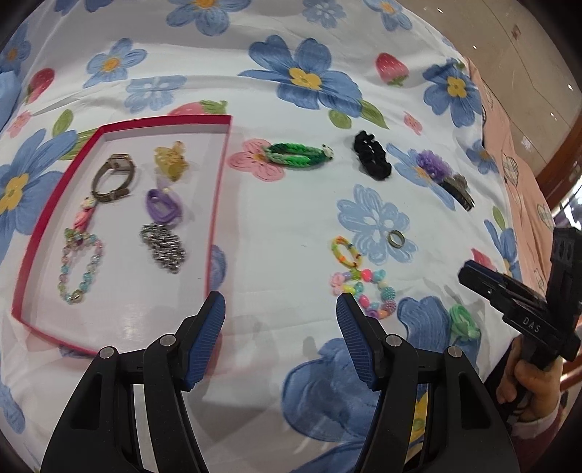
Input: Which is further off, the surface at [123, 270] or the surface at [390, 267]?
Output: The surface at [390, 267].
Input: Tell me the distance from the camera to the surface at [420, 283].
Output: 21.4 cm.
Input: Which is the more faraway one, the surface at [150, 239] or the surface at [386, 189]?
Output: The surface at [386, 189].
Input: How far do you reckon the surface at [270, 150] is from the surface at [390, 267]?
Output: 19.3 cm.
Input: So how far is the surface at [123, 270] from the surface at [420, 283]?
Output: 29.9 cm.
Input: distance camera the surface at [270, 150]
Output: 25.6 cm.
